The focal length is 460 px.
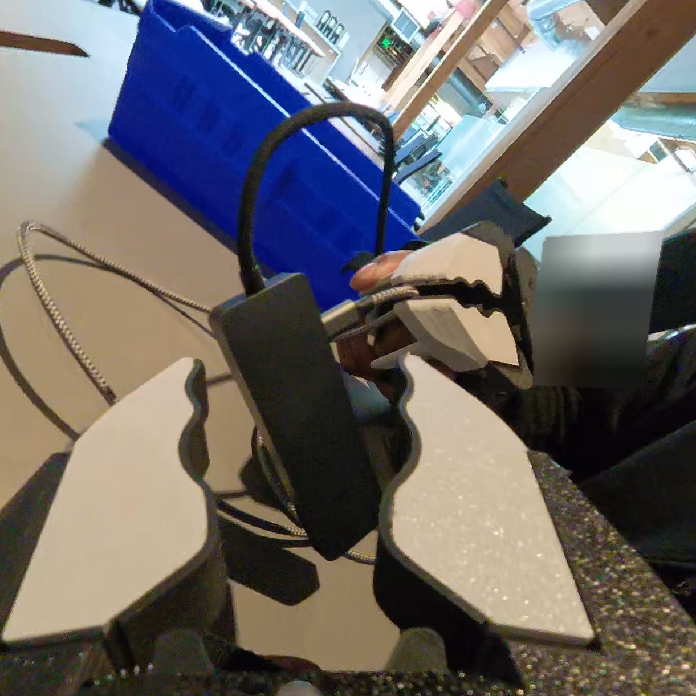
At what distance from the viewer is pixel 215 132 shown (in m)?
0.36

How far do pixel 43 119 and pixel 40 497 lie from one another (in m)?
0.34

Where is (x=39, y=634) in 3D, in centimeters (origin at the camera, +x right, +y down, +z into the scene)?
(-4.1, 3.8, 5.2)

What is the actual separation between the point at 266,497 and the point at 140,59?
32.5cm

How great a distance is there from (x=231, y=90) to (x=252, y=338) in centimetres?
27.6

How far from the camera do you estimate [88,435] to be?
0.292ft

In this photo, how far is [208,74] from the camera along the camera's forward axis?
1.120 ft

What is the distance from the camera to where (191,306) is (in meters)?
0.28

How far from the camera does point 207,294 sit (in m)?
0.30

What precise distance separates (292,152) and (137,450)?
32.1 cm

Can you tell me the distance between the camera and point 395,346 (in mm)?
250

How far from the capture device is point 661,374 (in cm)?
42.1

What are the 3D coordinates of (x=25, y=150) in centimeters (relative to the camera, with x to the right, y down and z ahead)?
(-19.8, -11.8, 27.5)

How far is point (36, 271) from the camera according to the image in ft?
0.68

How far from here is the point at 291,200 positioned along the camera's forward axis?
38.2 cm

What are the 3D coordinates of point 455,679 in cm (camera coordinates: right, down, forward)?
(1.2, 3.8, 5.0)
